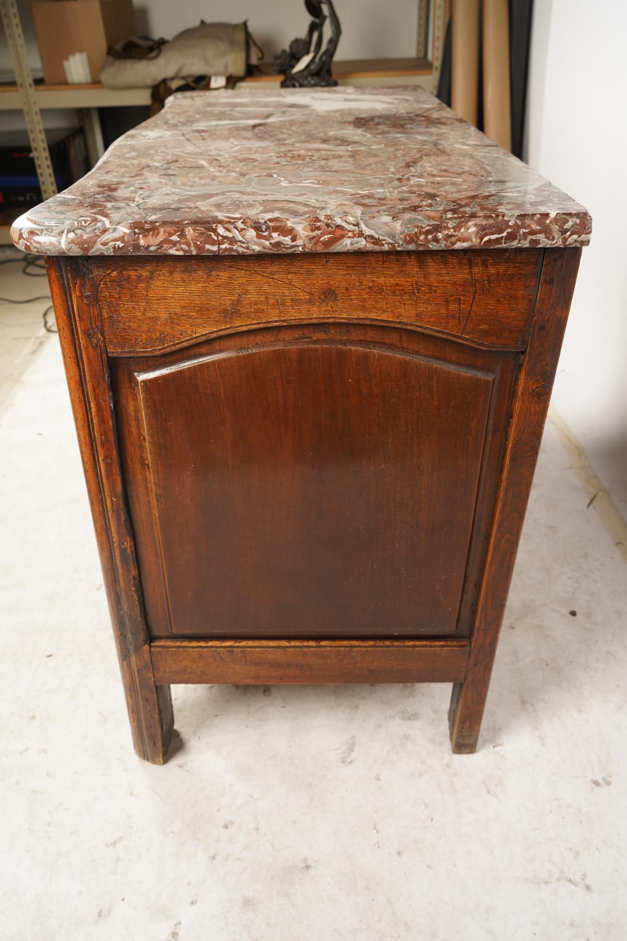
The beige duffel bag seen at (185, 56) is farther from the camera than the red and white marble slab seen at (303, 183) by 1.8 meters.
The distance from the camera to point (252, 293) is 1.1 meters.
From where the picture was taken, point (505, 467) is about 1.2 meters away.
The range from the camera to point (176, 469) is 1.2 meters.
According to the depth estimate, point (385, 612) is 1.4 meters from the camera.
